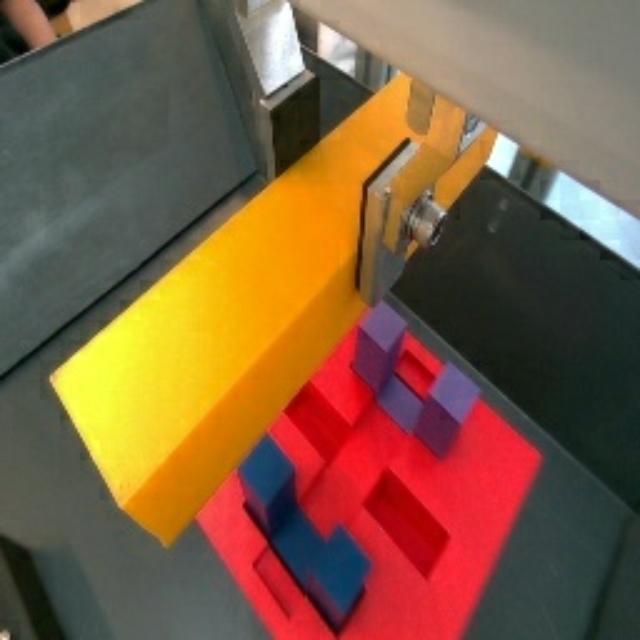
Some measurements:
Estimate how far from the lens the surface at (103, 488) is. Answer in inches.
~14.7 in
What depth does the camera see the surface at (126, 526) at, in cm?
~35.8 cm
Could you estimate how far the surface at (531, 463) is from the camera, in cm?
~33.3 cm
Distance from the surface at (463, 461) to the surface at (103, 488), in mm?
~335 mm
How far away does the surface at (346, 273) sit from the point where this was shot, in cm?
~12.6 cm
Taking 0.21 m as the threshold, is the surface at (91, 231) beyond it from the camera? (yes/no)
Yes
